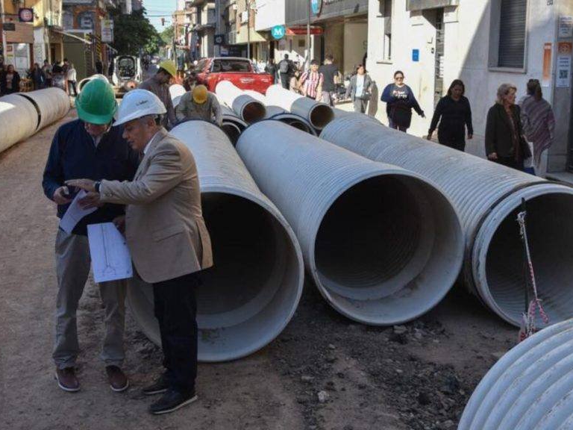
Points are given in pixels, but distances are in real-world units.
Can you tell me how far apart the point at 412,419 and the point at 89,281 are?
409 cm

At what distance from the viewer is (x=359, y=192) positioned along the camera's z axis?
27.9 feet

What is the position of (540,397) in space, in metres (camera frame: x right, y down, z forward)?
(0.76, 0.55, 2.61)

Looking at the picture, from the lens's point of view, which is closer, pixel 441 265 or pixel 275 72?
pixel 441 265

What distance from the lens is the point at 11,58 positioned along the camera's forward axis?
39763 mm

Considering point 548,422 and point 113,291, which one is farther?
point 113,291

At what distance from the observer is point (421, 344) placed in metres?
6.23

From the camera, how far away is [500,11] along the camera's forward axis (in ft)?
54.3

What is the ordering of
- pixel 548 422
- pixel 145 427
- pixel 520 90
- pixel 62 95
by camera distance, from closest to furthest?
pixel 548 422 → pixel 145 427 → pixel 520 90 → pixel 62 95

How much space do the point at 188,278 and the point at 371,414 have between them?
132 cm

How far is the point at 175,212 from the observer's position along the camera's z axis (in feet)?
15.8

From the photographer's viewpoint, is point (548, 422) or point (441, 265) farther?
point (441, 265)

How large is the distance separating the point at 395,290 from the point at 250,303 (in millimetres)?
1274

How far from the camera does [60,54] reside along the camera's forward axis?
60763 mm

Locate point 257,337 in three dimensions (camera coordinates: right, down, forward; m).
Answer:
(-0.20, 0.85, 5.98)

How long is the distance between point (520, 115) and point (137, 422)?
23.8 feet

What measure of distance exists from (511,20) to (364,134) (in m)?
7.41

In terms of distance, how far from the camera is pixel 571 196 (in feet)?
22.0

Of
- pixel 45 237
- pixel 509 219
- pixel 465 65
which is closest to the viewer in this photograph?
pixel 509 219

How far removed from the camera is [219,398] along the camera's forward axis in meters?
5.21

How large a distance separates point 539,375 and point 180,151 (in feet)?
8.39

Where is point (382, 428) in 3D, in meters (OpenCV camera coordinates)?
(0.53, 1.19, 4.79)

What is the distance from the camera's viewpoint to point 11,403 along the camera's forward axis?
201 inches
